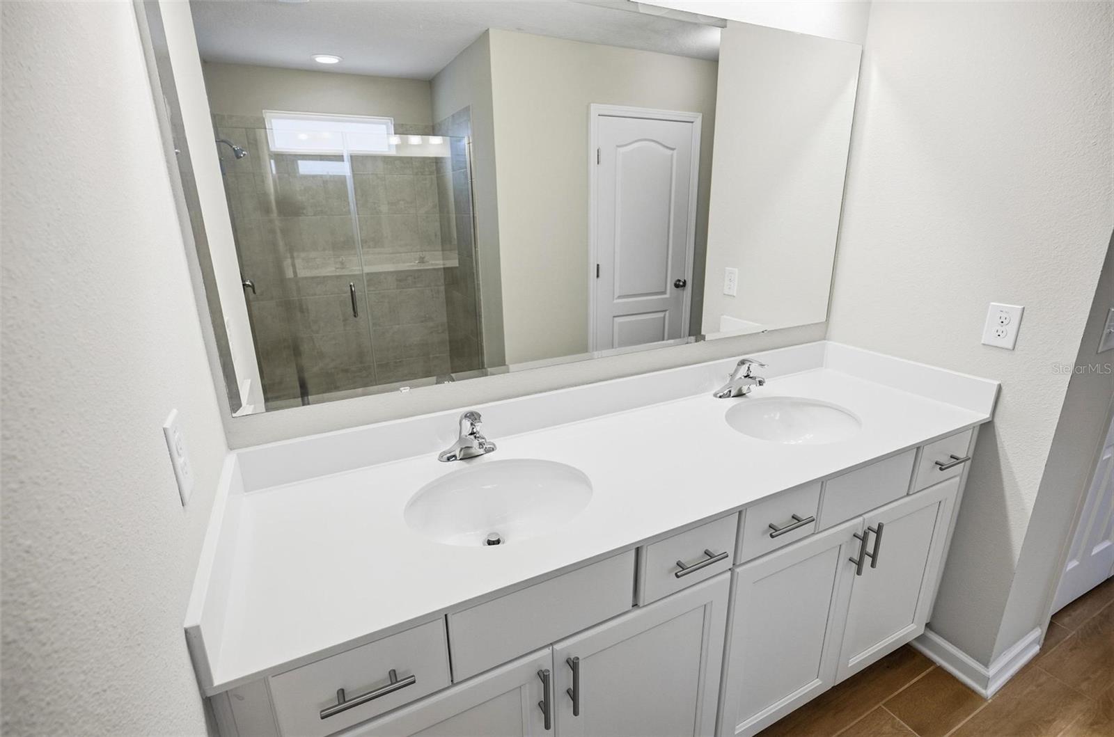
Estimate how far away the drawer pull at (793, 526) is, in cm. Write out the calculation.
Edges: (768, 535), (814, 516)
True span ~ 11.4 cm
Apparent span = sqrt((814 - 768)**2 + (535 - 516)**2) = 50 px
Focal length ~ 520 px
Distance = focal length * true span / apparent span = 520 * 11.4 / 50 = 118.6 cm
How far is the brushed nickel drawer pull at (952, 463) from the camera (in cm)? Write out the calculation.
Edges: (937, 467), (969, 455)
True span ~ 9.5 cm
Apparent span = sqrt((969 - 937)**2 + (467 - 455)**2) = 34 px
Distance = focal length * true span / apparent span = 520 * 9.5 / 34 = 145.3 cm
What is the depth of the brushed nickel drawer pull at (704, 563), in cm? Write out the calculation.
Edges: (674, 575), (727, 552)
True span ~ 12.1 cm
Apparent span = sqrt((727 - 674)**2 + (575 - 552)**2) = 58 px
Distance = focal length * true span / apparent span = 520 * 12.1 / 58 = 108.5 cm
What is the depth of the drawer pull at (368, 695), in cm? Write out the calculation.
Edges: (319, 712), (414, 675)
True span ~ 16.0 cm
Apparent span = sqrt((414 - 319)**2 + (712 - 675)**2) = 102 px
Distance = focal length * true span / apparent span = 520 * 16.0 / 102 = 81.6 cm
